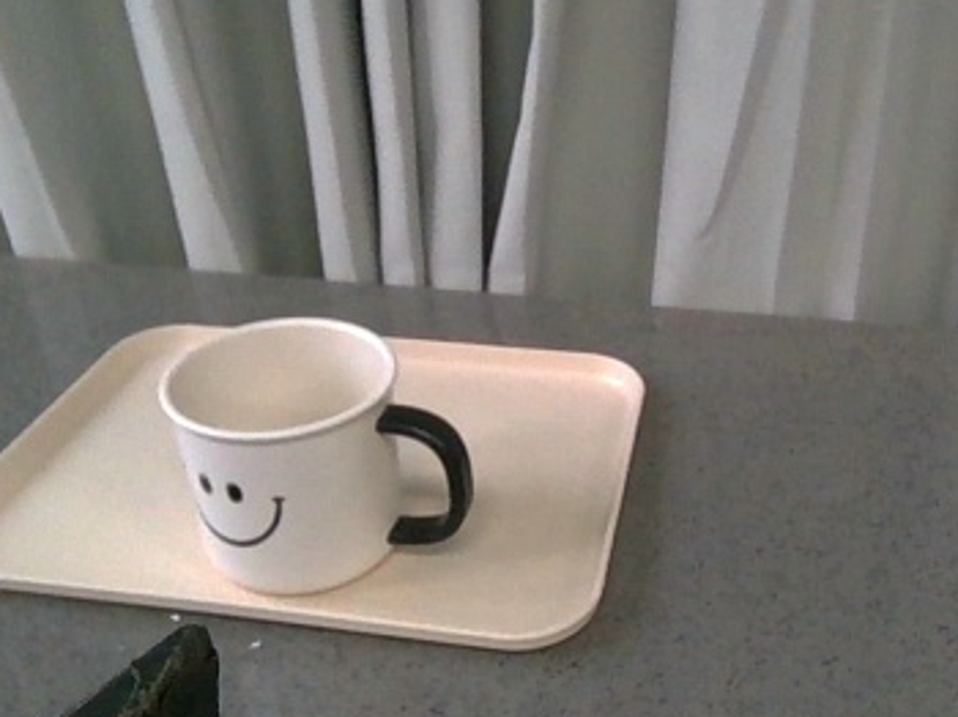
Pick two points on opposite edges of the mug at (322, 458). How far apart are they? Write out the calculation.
Actual size ≈ 11.7 cm
Opposite edges: (277, 322), (361, 573)
Apparent size = √((361 - 277)² + (573 - 322)²) = 265 px
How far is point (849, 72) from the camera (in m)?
0.583
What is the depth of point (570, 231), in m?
0.686
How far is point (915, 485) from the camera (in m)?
0.529
